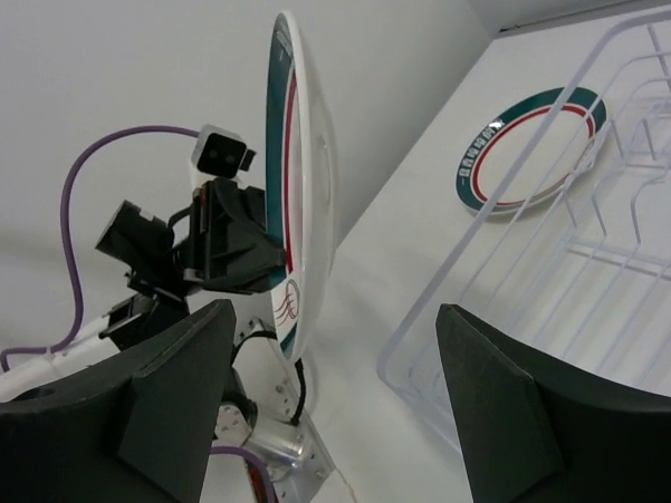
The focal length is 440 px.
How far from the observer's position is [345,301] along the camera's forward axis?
691mm

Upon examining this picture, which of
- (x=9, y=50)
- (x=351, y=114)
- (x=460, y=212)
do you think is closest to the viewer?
(x=460, y=212)

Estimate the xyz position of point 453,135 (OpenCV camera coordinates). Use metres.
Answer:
(0.198, -0.194, 0.731)

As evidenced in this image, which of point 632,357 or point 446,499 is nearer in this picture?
point 632,357

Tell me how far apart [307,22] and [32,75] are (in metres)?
0.450

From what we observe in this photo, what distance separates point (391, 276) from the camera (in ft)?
2.098

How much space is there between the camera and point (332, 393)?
592 mm

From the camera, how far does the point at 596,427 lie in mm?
59

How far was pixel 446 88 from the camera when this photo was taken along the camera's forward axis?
3.029 ft

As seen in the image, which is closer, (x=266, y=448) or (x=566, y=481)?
(x=566, y=481)

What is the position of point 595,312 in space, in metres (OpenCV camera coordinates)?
(0.235, 0.056, 0.391)

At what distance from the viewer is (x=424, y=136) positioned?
0.798 metres

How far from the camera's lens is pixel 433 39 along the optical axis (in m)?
0.882

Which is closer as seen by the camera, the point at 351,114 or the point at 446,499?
the point at 446,499

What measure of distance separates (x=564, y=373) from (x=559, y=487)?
0.083ft

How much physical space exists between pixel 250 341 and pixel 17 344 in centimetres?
40.1

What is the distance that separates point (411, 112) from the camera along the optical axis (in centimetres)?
91.0

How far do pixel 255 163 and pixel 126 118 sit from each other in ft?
0.737

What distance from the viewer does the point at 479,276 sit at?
0.515 m

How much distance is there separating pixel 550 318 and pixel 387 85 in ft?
2.015

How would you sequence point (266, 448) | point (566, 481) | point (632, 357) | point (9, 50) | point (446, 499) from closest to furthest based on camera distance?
point (566, 481) → point (632, 357) → point (446, 499) → point (266, 448) → point (9, 50)

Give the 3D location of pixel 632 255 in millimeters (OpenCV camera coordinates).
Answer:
(271, 4, 393)

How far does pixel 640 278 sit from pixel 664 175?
0.114 meters
